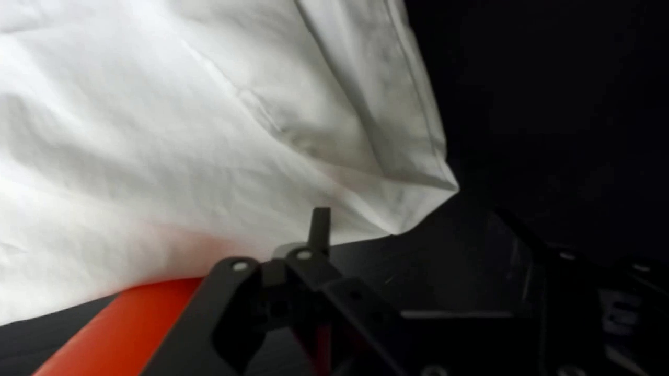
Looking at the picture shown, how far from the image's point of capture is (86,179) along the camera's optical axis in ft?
0.532

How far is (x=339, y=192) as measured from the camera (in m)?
0.169

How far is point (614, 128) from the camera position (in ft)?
0.551

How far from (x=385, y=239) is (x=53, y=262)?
15.8cm

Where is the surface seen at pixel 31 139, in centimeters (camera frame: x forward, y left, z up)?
(15.6, 12.4, 2.0)

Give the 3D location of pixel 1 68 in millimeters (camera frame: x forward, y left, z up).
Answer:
(147, 129, 46)

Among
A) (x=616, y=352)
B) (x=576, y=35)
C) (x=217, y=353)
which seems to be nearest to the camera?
(x=217, y=353)

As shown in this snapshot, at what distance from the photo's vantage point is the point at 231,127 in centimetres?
16.0

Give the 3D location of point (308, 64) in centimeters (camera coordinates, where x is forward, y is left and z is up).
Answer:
(14.7, 1.1, 4.8)

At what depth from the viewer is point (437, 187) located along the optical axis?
0.160 m

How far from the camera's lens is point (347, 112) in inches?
6.19

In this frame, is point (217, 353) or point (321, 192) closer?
point (217, 353)

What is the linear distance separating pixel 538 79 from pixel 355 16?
0.264 ft

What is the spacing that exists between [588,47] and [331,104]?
0.347 ft

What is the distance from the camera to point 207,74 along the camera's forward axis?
0.495 feet

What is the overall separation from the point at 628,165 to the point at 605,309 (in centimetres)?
9.4

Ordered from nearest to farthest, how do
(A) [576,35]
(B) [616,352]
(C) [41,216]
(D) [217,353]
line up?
(D) [217,353], (B) [616,352], (A) [576,35], (C) [41,216]

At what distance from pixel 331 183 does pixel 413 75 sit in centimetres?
5.6

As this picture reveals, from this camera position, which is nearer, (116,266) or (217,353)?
(217,353)

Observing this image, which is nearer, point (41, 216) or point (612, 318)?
point (612, 318)

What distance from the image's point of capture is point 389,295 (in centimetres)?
20.7

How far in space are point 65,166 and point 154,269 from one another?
0.058 meters

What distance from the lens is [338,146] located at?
16.2 cm
